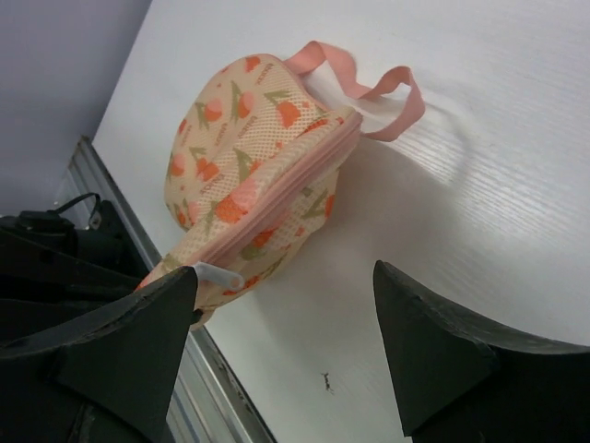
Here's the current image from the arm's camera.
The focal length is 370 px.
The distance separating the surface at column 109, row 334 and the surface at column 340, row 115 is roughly 0.131 meters.
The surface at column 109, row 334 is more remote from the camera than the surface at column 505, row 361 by 0.025 meters.
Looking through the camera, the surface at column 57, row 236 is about 0.384 meters away.
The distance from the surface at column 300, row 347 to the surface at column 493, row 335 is 0.229 meters.
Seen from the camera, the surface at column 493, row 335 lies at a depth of 0.075 meters.
